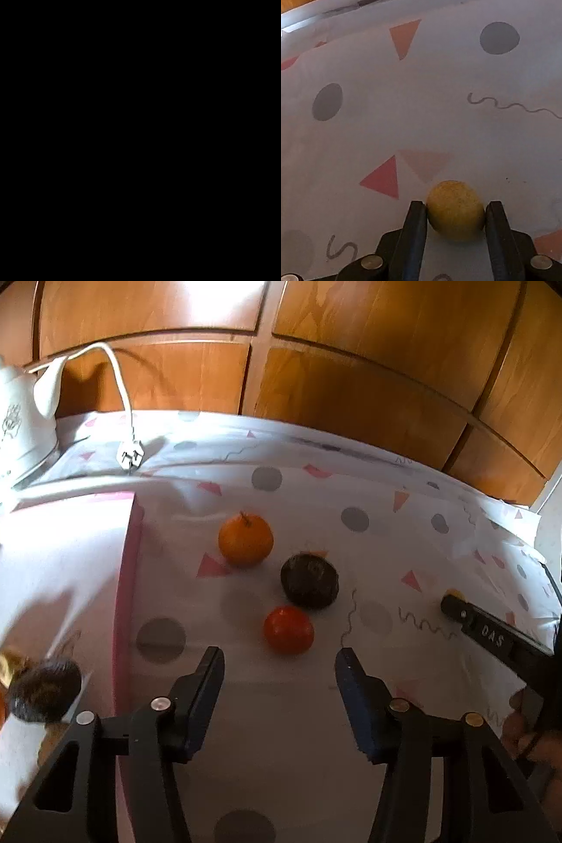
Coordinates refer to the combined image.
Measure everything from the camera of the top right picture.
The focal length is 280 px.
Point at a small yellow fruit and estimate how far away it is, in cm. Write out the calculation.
Position in the image: (456, 209)
Edges: (455, 180), (455, 242)
Apparent size = 242 - 180 = 62 px
Actual size ≈ 2.8 cm
Depth = focal length * actual size / apparent size = 280 * 2.8 / 62 = 12.6 cm
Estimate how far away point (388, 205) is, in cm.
14.2
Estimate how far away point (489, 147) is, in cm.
15.7
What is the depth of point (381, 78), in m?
0.202
